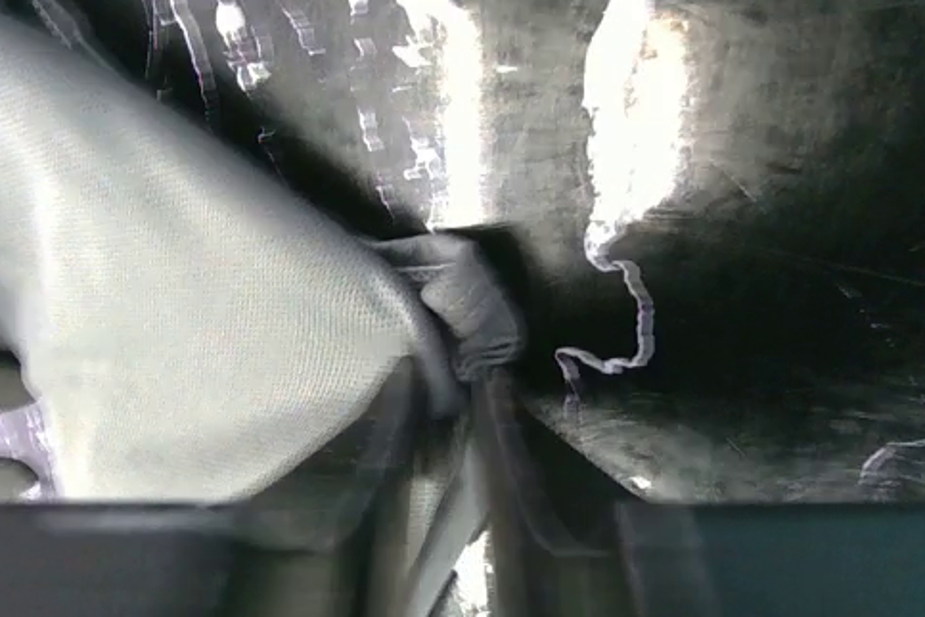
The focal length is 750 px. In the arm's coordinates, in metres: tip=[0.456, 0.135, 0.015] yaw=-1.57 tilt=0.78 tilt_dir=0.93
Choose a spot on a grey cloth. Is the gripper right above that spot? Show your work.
Grey cloth: at (200, 328)
Where the gripper would land: (446, 372)
Offset right in the image: about -0.072 m
Offset up in the image: about -0.011 m, ignoring height (the point only appears above the landing spot because of the viewpoint)
Image right, in the arm's axes = (cos(yaw), sin(yaw)) = (cos(-1.57), sin(-1.57)) = (0.001, -1.000)
Image up, in the arm's axes = (-sin(yaw), cos(yaw)) = (1.000, 0.001)
Move = offset right * image right + offset up * image up = -0.072 * (0.001, -1.000) + (-0.011) * (1.000, 0.001) = (-0.011, 0.072) m
Goal = tip + move = (0.456, 0.135) + (-0.011, 0.072) = (0.445, 0.207) m
Distance to move = sqrt((-0.011)^2 + 0.072^2) = 0.073 m
Lined up (within 0.02 m)? 0.073 >= 0.02, so no
